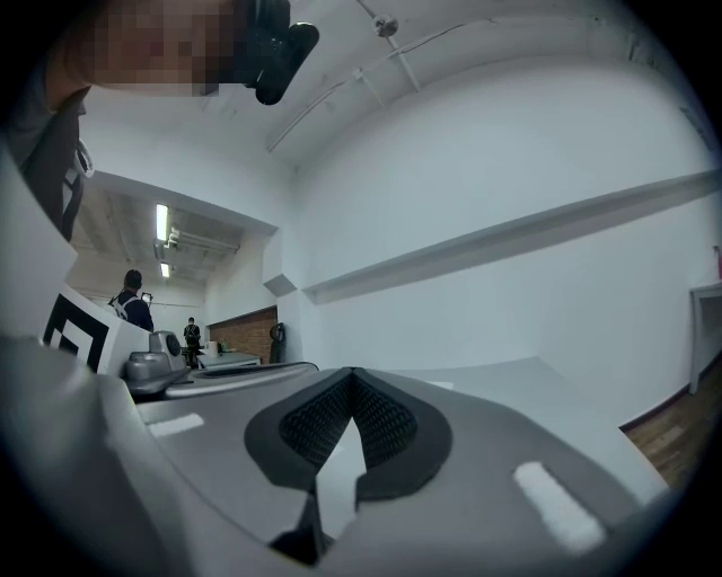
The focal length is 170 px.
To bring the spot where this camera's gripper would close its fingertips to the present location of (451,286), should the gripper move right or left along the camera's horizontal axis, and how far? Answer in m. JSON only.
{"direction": "right", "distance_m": 0.577}

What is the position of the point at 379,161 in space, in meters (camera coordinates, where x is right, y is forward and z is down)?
(0.171, 1.177, -0.988)

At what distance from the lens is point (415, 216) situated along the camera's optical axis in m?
0.971

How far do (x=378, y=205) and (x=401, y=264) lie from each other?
0.450 m

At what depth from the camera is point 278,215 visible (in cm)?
161.3

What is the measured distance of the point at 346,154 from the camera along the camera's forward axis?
1.416m

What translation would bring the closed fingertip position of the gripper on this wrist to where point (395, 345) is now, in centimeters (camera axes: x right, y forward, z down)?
(26.6, 102.4, 36.6)

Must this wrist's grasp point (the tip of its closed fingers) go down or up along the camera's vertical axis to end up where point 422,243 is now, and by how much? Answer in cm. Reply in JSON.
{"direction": "up", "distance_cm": 29.3}

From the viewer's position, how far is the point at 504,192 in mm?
669

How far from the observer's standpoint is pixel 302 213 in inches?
66.23

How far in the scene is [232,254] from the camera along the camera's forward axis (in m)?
3.198

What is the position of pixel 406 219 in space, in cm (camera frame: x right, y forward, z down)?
(30.4, 100.5, -41.6)

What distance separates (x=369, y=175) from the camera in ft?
4.006

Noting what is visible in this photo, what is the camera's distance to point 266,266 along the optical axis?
1624mm

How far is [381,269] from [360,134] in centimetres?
138.3

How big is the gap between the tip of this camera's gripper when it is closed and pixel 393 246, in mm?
1010

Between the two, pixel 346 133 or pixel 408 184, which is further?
pixel 346 133

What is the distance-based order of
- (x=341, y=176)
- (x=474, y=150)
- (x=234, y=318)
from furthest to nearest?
(x=234, y=318) > (x=341, y=176) > (x=474, y=150)

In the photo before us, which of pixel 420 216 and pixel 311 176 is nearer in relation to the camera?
pixel 420 216

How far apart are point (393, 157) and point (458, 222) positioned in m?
0.757

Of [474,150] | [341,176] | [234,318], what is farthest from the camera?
[234,318]

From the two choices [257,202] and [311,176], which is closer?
[257,202]

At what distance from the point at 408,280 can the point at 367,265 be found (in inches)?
11.87

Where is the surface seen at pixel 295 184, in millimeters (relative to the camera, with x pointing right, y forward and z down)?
(-795, 1890, -1277)

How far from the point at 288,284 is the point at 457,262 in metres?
1.382

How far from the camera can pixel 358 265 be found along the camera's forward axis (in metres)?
1.187

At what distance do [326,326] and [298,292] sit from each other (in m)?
0.407
